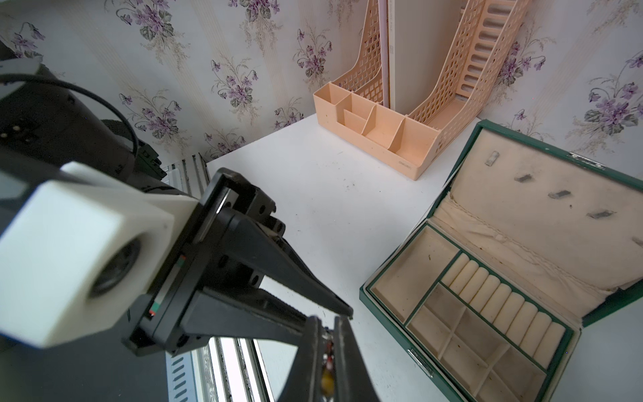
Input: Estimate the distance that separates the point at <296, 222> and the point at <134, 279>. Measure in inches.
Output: Straight line: 16.8 inches.
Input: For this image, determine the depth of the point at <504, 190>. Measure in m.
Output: Maybe 0.321 metres.
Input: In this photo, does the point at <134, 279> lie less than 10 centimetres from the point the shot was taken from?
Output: yes
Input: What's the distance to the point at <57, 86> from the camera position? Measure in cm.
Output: It's about 11.2 centimetres away.
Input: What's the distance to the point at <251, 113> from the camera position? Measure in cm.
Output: Close to 66.5 centimetres.
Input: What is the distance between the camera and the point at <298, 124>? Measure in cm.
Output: I'd estimate 68.5 centimetres.
